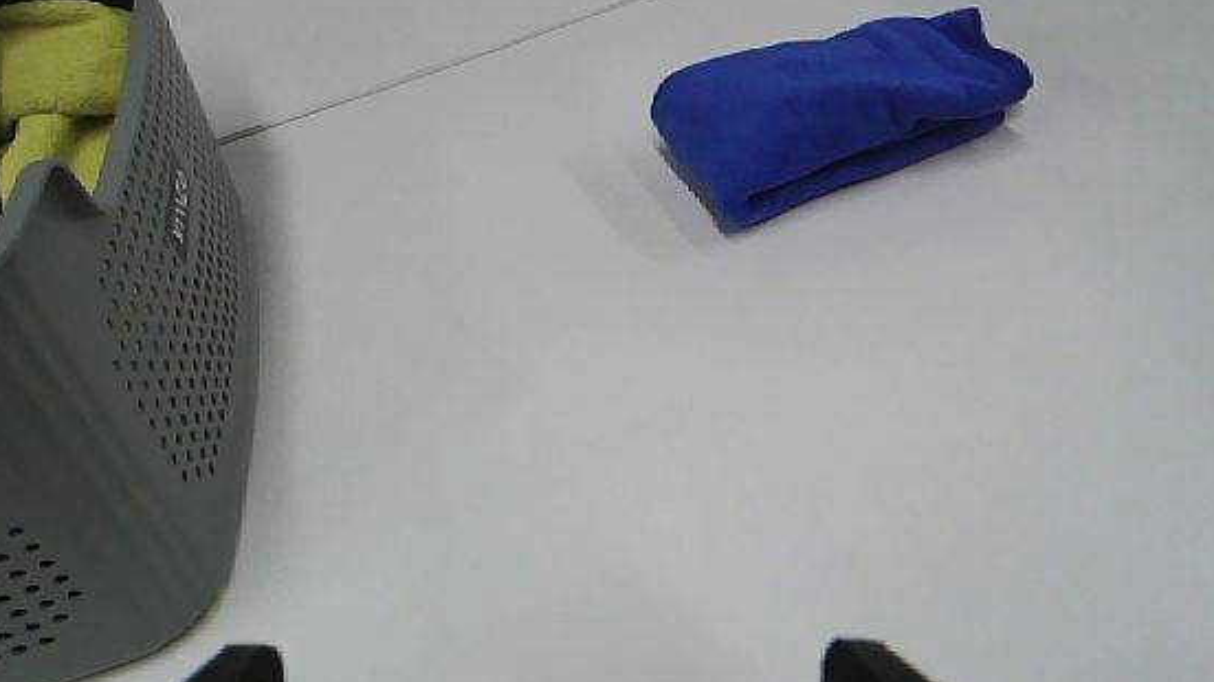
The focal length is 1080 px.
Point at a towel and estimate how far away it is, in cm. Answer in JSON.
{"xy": [843, 115], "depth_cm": 53.7}
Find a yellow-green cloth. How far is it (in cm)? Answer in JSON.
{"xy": [49, 75], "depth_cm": 49.4}
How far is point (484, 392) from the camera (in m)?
0.517
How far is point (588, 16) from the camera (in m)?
0.734
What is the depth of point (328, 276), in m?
0.594
